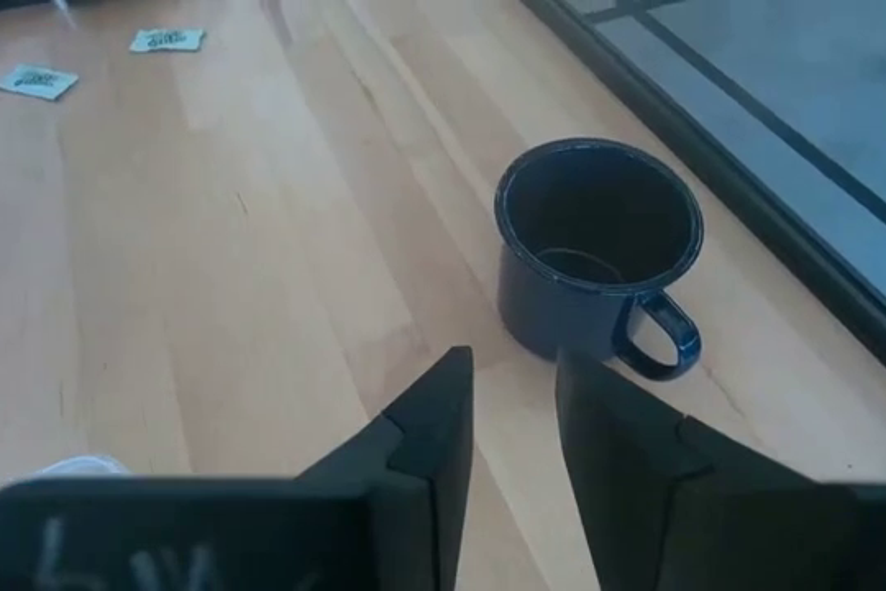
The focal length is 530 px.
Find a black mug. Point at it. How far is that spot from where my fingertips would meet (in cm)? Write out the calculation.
Where the fingertips would meet: pixel (516, 386), depth: about 10.9 cm
Black mug: pixel (599, 220), depth: about 32.3 cm
Forward = object depth - fingertip depth = 32.3 - 10.9 = 21.4 cm
Right of the fingertips: about 7.1 cm
Down from the fingertips: about -6.4 cm
Straight-line distance = sqrt(forward^2 + right^2 + down^2) = sqrt(21.4^2 + 7.1^2 + (-6.4)^2) = 23.4 cm
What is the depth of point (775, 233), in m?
0.360
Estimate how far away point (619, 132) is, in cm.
43.3
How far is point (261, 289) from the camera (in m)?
0.338
